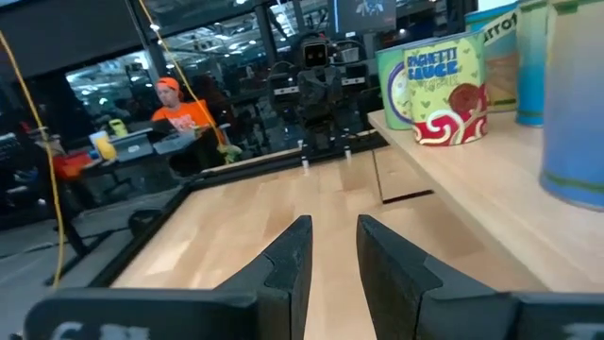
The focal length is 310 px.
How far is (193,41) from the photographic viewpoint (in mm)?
3306

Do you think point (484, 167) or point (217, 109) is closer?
point (484, 167)

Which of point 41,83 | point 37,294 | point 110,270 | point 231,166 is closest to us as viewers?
point 110,270

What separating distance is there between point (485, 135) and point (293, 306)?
26.6 centimetres

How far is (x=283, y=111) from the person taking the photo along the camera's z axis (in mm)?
592

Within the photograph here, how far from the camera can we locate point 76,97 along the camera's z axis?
330.1 centimetres

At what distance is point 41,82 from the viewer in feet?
10.486

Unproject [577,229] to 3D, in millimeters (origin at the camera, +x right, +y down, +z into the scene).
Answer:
(123, 26, 136)

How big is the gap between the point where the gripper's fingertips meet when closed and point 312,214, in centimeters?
42.3

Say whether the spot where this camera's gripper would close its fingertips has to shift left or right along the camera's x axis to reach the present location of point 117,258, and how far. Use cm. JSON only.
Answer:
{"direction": "left", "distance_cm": 32.8}

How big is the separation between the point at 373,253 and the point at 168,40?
12.455 ft

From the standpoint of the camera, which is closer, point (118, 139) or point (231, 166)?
point (231, 166)

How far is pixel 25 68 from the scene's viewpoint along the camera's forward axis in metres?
3.049

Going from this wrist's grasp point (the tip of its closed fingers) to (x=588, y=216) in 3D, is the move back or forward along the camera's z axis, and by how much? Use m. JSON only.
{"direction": "forward", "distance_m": 0.032}

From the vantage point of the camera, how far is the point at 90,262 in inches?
100.30

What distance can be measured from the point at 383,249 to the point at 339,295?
289 millimetres

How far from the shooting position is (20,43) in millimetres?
2992

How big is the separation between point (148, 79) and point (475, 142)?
3808mm

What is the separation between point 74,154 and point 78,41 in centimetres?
165.7

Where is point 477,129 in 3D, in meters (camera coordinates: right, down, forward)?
(0.146, -0.037, 0.257)

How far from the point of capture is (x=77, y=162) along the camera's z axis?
2075 mm

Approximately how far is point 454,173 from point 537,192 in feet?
0.171

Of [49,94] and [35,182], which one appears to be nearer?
[35,182]

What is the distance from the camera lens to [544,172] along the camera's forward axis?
16.9 centimetres

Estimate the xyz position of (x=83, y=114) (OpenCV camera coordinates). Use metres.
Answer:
(-2.450, -0.646, 3.346)

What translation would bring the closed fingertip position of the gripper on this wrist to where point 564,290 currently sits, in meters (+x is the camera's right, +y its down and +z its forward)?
(0.086, 0.024, 0.002)

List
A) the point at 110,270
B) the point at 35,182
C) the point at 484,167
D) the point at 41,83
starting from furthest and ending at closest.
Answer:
the point at 41,83 → the point at 35,182 → the point at 110,270 → the point at 484,167
